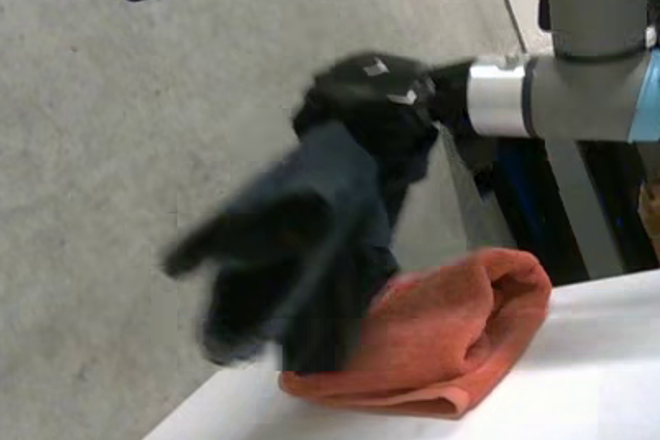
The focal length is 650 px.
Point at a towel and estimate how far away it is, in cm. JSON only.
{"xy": [444, 332], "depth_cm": 56.8}
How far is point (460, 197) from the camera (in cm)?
176.4
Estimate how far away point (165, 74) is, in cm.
94.2
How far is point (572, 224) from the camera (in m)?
1.898
